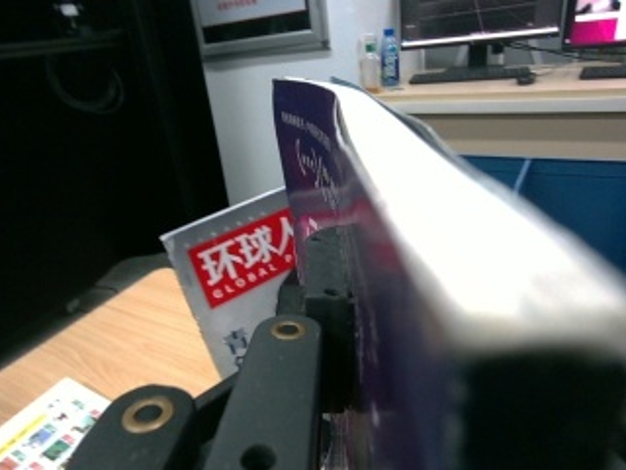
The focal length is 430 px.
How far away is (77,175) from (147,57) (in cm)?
50.5

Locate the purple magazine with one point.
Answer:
(413, 243)

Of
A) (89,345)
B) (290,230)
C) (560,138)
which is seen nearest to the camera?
(290,230)

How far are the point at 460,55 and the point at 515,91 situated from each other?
26.71 inches

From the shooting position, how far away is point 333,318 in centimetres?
8.9

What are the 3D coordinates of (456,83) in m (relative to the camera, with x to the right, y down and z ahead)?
(0.526, -0.554, 1.543)

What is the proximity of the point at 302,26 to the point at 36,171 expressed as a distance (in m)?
1.063

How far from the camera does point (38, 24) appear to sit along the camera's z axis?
1.371 meters

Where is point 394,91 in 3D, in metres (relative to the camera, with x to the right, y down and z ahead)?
(0.300, -0.531, 1.562)

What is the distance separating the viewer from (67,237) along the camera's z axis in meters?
1.612

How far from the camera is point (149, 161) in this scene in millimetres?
1775

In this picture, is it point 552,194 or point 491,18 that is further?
point 491,18

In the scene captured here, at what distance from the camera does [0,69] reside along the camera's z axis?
4.301 feet

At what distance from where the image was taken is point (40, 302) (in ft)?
5.188

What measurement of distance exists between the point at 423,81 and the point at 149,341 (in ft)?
4.663

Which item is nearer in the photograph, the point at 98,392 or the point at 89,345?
the point at 98,392

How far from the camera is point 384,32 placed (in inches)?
62.64

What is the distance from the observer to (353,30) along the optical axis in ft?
4.811
